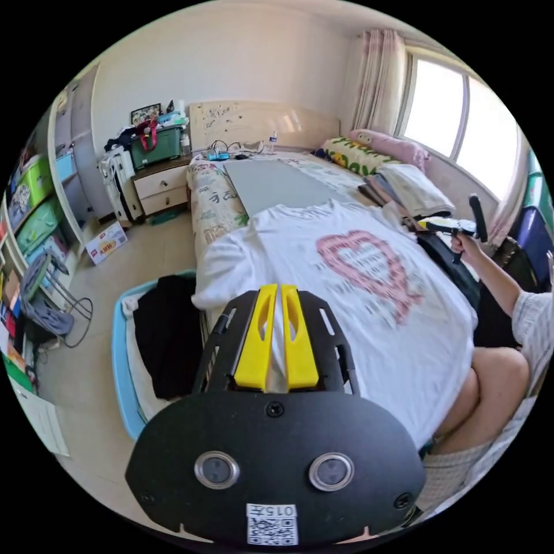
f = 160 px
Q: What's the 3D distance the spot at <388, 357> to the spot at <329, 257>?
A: 22.8 cm
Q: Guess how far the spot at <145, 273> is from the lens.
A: Its depth is about 85.0 cm.
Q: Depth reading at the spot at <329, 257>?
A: Somewhere near 34.0 cm.
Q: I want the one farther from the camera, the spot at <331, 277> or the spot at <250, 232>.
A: The spot at <250, 232> is more distant.
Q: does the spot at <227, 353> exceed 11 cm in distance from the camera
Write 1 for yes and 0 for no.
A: 0
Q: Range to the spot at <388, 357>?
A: Depth: 20.1 cm.
